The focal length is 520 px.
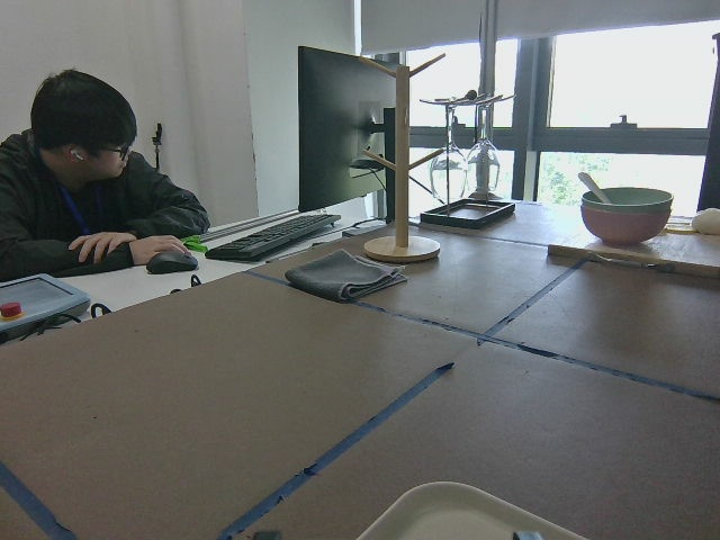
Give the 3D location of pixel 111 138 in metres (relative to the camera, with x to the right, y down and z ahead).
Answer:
(-0.596, -0.322, 1.253)

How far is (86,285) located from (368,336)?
0.75 metres

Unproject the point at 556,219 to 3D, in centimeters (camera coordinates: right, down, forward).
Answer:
(40.8, -11.1, 109.2)

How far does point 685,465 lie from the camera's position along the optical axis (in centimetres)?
35.1

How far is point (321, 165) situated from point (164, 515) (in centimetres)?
83.9

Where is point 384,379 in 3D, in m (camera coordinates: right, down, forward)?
(0.021, 0.096, 0.471)

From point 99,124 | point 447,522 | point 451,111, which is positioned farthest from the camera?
point 99,124

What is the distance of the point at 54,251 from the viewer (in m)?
1.12

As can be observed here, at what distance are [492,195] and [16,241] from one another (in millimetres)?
1048

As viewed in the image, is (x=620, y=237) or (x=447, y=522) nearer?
(x=447, y=522)

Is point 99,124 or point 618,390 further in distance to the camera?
point 99,124

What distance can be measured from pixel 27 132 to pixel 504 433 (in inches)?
54.80

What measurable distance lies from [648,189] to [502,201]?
0.40 m

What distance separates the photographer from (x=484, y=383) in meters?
0.46

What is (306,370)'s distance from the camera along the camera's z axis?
1.611ft

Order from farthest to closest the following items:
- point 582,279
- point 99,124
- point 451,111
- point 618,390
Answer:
point 99,124
point 451,111
point 582,279
point 618,390

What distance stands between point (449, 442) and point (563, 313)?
293mm

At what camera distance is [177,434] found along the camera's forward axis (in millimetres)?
398

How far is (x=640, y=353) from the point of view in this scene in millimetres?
507

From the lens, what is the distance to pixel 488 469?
352 mm

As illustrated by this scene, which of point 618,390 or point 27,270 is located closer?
point 618,390

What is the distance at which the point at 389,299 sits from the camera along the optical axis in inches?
26.15

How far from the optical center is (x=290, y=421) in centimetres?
41.3
